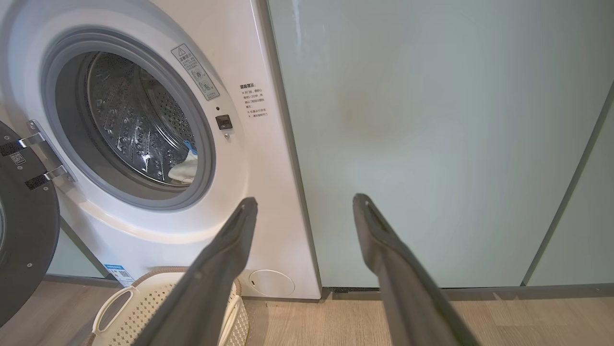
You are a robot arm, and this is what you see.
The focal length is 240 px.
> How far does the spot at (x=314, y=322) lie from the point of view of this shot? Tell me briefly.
Looks like 0.548m.
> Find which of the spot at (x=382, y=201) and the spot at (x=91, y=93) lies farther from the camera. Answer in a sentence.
The spot at (x=91, y=93) is further away.
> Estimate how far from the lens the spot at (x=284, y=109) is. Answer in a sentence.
I'd estimate 0.342m.
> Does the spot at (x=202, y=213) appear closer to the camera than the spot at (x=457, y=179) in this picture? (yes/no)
no
